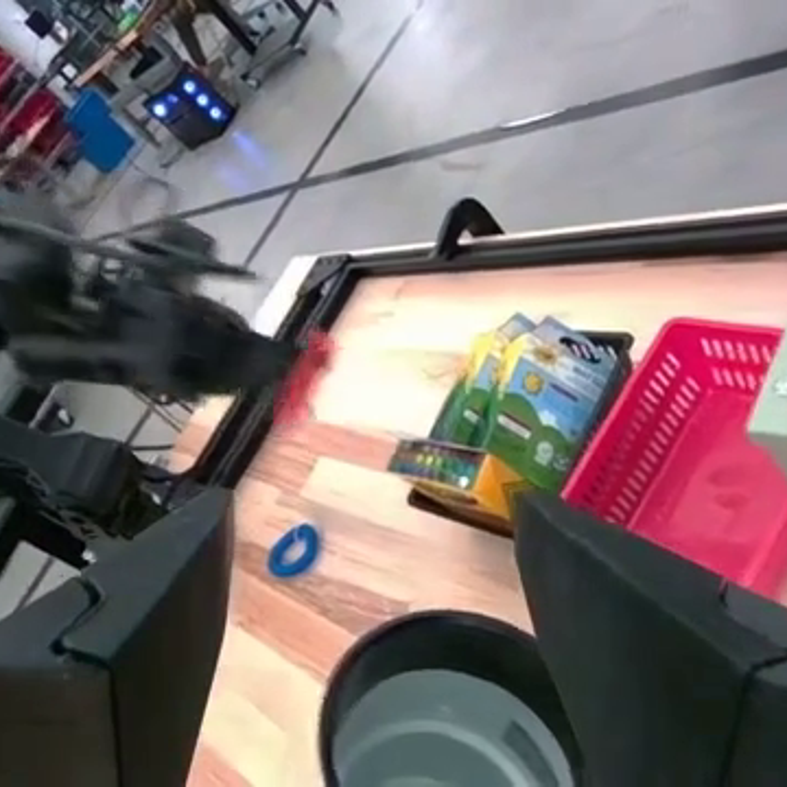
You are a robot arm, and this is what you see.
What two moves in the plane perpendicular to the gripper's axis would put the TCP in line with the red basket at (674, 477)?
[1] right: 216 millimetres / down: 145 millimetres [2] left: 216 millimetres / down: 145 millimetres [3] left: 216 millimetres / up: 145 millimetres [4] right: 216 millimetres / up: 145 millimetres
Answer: 1
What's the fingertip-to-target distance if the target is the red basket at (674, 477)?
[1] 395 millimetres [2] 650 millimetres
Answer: 1
